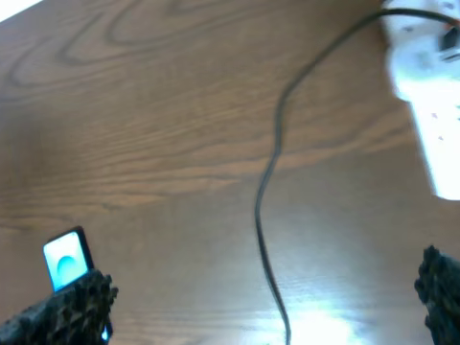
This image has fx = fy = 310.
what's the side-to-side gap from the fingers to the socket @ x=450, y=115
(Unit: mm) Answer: To be in line with the socket @ x=450, y=115, the fingertips should slide 184mm to the right.
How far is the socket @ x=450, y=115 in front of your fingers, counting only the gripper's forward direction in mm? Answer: The along-axis distance from the fingertips to the socket @ x=450, y=115 works out to 212mm.
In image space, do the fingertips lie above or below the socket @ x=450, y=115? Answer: In the image, the fingertips are below the socket @ x=450, y=115.
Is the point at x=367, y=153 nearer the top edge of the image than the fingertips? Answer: Yes.
